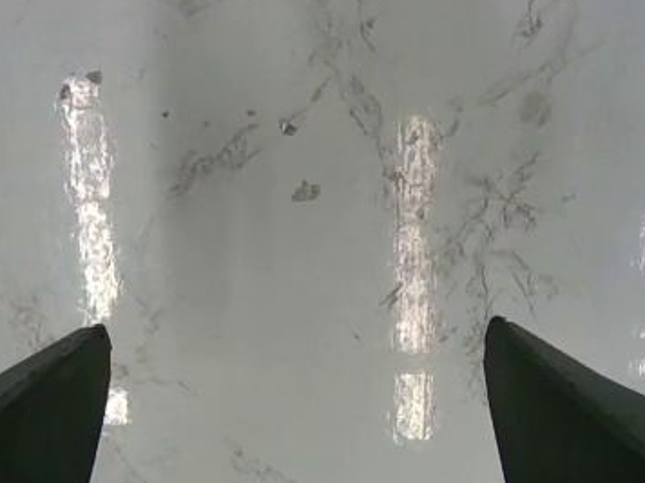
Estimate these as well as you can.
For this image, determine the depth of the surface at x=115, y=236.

10.3 inches

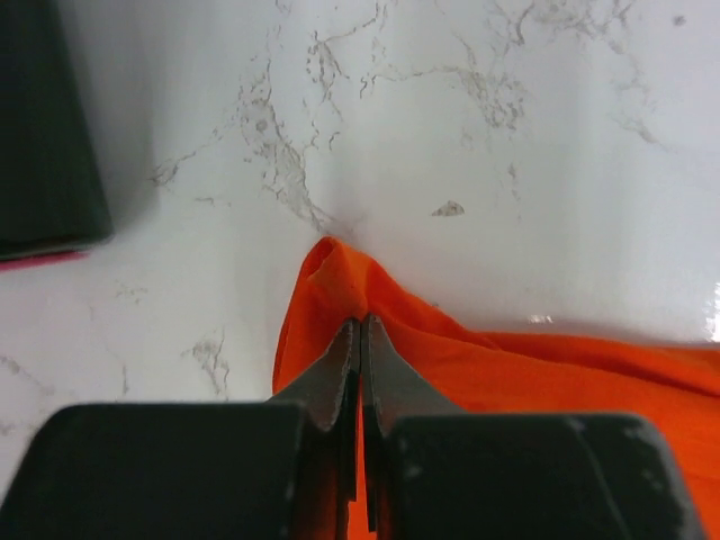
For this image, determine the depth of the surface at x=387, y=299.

6.6 inches

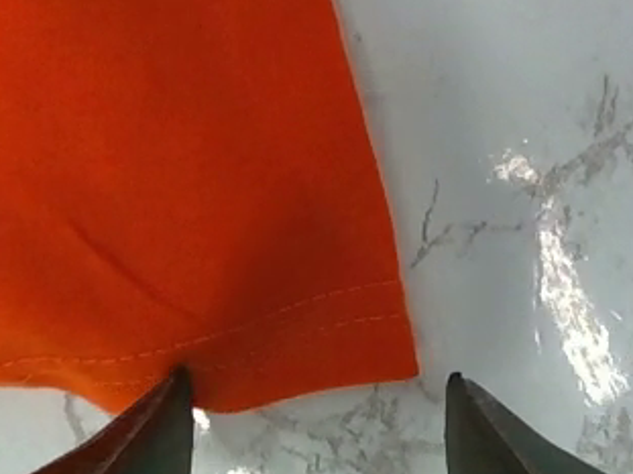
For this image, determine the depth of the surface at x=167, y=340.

6.1 inches

